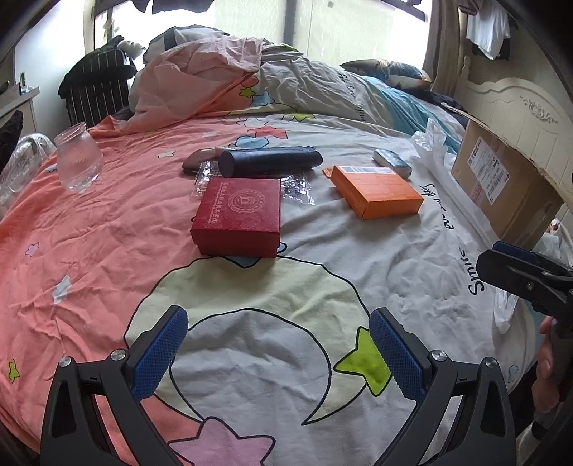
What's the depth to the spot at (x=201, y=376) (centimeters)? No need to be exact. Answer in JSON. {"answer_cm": 12}
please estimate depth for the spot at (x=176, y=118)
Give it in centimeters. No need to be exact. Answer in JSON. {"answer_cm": 41}
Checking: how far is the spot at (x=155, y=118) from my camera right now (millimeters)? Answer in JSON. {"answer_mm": 388}
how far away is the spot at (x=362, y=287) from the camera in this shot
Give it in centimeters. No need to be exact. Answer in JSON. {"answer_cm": 17}
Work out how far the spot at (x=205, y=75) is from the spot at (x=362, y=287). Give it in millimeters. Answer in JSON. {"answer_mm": 565}
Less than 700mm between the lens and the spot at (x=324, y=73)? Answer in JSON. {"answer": true}
